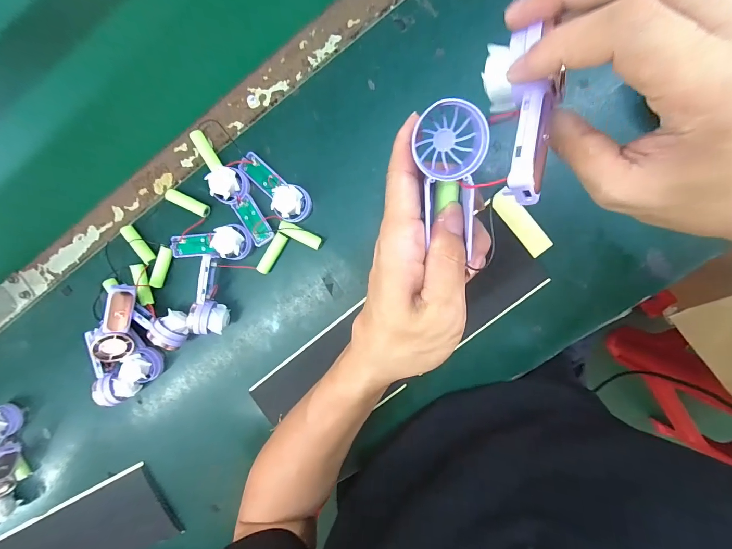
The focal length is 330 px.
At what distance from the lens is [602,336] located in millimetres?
1052

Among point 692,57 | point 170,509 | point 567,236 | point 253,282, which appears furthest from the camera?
point 170,509

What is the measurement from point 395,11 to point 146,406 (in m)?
0.560

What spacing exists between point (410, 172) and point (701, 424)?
1.452 metres

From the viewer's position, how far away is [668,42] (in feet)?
0.368

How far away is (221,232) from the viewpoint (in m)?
0.360

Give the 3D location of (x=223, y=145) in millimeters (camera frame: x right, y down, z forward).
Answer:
(-165, -149, 384)

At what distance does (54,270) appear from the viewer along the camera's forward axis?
1.407 ft

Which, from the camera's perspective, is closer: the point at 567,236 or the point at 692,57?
the point at 692,57

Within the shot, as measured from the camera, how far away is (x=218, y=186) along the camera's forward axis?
35.2 centimetres

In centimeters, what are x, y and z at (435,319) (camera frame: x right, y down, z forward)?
(3.8, 2.5, 18.3)

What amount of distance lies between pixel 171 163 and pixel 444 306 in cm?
37.1

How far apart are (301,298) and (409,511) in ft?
0.759

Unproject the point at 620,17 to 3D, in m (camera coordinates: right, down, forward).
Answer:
(0.089, -0.089, 0.115)

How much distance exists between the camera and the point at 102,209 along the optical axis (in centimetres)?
40.4

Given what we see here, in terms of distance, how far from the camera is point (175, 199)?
0.383 meters

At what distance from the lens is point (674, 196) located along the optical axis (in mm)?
149

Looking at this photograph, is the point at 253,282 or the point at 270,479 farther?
the point at 253,282

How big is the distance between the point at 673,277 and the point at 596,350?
85.0 cm

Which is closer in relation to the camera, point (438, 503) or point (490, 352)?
point (438, 503)

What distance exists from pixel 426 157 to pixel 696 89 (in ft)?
0.386

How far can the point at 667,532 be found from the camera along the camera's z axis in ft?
0.636

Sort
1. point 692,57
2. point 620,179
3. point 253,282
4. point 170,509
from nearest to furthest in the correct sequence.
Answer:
point 692,57
point 620,179
point 253,282
point 170,509
